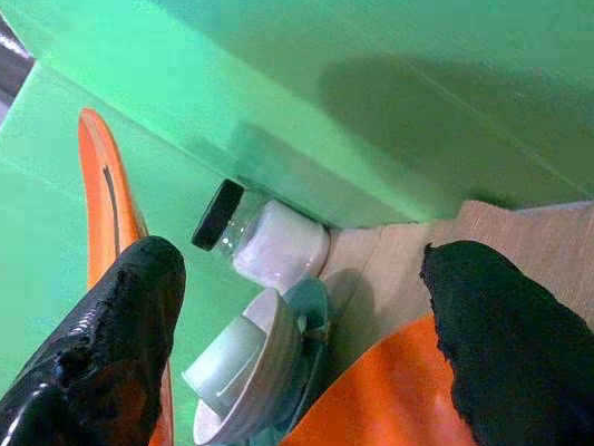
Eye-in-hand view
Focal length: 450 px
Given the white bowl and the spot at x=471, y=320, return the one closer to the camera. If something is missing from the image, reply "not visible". The spot at x=471, y=320
